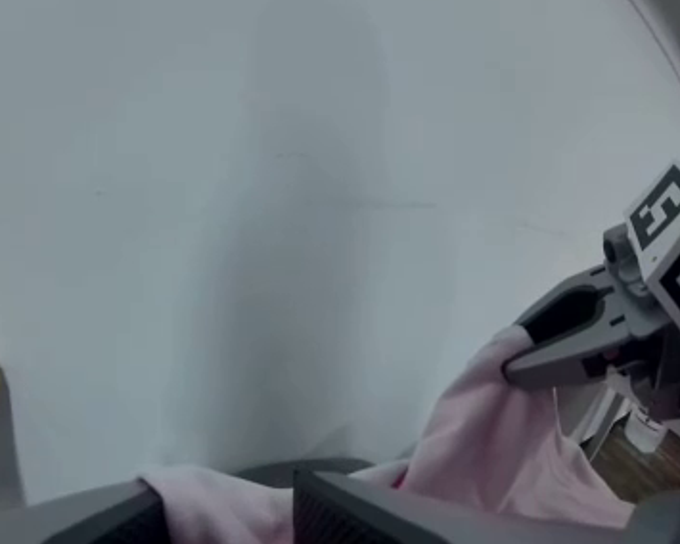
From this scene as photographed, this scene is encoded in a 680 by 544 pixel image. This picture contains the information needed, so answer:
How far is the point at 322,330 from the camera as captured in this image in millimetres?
491

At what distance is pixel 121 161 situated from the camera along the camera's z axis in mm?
323

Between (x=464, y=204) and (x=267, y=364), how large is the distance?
1.537 feet

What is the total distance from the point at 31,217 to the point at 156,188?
7.90 inches

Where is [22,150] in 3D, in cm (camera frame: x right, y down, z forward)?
(-42.4, -21.2, 25.0)

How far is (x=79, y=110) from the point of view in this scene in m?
0.283

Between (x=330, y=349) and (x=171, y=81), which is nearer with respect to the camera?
(x=171, y=81)

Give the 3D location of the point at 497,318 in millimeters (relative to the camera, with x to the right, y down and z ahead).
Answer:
(363, 94, 667)

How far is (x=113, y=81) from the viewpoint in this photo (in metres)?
0.300

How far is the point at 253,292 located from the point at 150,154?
0.834 ft

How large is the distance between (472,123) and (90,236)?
680 mm

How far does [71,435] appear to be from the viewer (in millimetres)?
318

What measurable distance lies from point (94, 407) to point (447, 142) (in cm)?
78.5

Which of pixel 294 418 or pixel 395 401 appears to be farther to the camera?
pixel 395 401

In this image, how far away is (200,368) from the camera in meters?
0.410

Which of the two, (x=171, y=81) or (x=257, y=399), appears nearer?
(x=171, y=81)

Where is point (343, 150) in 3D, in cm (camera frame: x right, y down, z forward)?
(1.2, -18.7, 45.7)

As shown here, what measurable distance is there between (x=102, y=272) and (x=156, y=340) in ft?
0.443

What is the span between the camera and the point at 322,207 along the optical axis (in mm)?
458

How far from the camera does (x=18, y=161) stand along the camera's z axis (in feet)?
0.817

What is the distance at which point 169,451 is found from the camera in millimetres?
403
